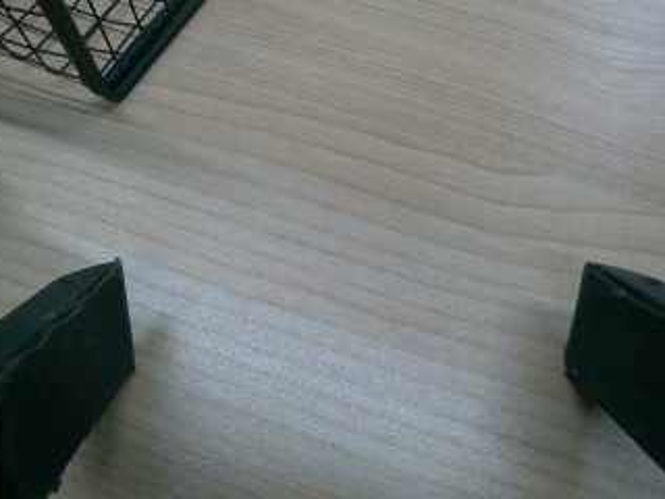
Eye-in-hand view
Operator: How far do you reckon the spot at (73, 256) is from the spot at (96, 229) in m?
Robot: 0.008 meters
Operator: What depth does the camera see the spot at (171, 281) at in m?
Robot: 0.103 meters
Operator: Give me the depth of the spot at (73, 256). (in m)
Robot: 0.105 meters
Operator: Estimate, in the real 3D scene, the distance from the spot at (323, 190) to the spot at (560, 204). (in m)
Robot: 0.060 meters
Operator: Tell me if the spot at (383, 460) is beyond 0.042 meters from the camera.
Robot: yes
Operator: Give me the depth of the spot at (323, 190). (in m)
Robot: 0.116 meters
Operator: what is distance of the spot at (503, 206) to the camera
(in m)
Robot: 0.116 meters
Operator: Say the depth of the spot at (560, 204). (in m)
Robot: 0.117 meters
